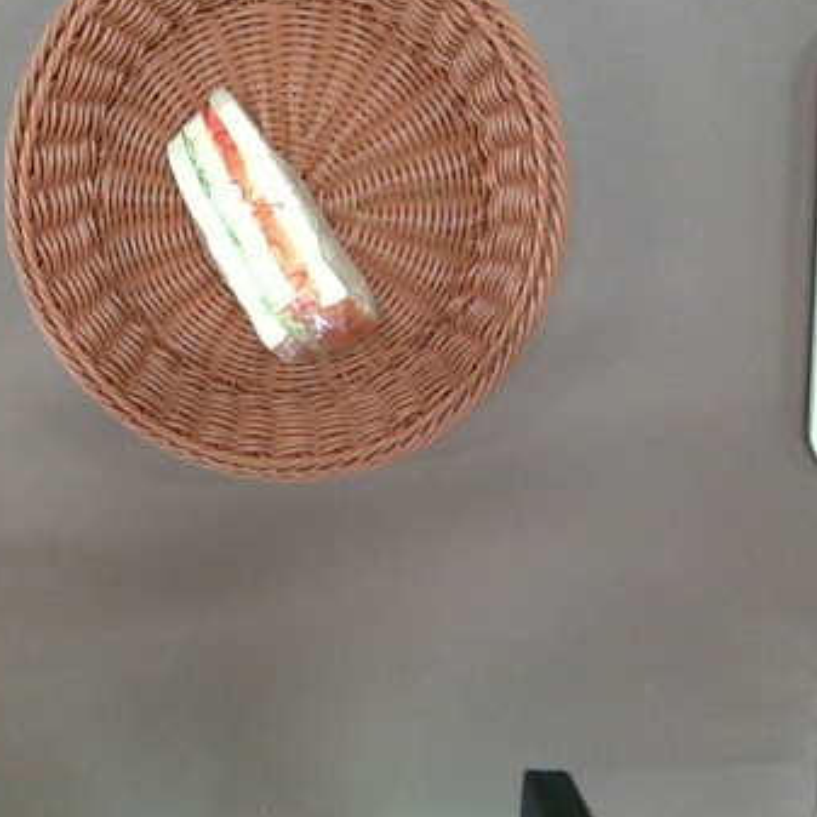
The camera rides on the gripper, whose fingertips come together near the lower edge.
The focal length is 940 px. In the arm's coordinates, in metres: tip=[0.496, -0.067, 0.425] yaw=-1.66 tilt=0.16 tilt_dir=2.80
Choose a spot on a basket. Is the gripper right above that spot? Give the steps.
Basket: at (435, 105)
Spot straight below the gripper: (324, 351)
Gap right in the picture ≈ 0.061 m
Gap up in the picture ≈ 0.135 m
Picture right, in the arm's axes = (cos(yaw), sin(yaw)) = (cos(-1.66), sin(-1.66)) = (-0.089, -0.996)
Picture up, in the arm's axes = (-sin(yaw), cos(yaw)) = (0.996, -0.089)
Move = gap right · picture right + gap up · picture up = 0.061 · (-0.089, -0.996) + 0.135 · (0.996, -0.089) = (0.129, -0.073) m
New position = tip + move = (0.496, -0.067) + (0.129, -0.073) = (0.625, -0.140) m
Length of the move = √(0.129² + (-0.073)²) = 0.148 m
Lined up (within 0.02 m)? 0.148 ≥ 0.02, so no
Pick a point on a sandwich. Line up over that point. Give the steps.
Sandwich: at (272, 226)
Spot straight below the gripper: (324, 351)
Gap right in the picture ≈ -0.021 m
Gap up in the picture ≈ 0.076 m
Picture right, in the arm's axes = (cos(yaw), sin(yaw)) = (cos(-1.66), sin(-1.66)) = (-0.089, -0.996)
Picture up, in the arm's axes = (-sin(yaw), cos(yaw)) = (0.996, -0.089)
Move = gap right · picture right + gap up · picture up = -0.021 · (-0.089, -0.996) + 0.076 · (0.996, -0.089) = (0.078, 0.014) m
New position = tip + move = (0.496, -0.067) + (0.078, 0.014) = (0.574, -0.053) m
Length of the move = √(0.078² + 0.014²) = 0.079 m
Lined up already (within 0.02 m)? 0.079 ≥ 0.02, so no
